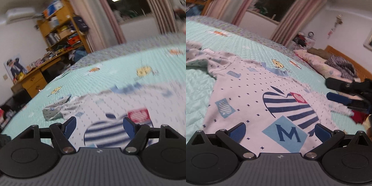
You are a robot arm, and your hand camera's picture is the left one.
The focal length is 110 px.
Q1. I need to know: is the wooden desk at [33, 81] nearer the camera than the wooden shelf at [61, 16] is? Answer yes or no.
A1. yes

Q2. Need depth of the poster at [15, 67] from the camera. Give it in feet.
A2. about 5.4 feet

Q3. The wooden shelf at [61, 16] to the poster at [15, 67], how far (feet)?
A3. about 4.8 feet

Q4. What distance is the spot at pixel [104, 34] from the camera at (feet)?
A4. about 6.9 feet

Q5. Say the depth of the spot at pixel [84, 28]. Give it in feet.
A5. about 6.7 feet

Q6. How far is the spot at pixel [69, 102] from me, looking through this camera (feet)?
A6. about 1.5 feet

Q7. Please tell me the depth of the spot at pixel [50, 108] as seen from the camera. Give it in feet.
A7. about 1.4 feet

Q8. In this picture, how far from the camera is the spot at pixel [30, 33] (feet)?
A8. about 6.4 feet

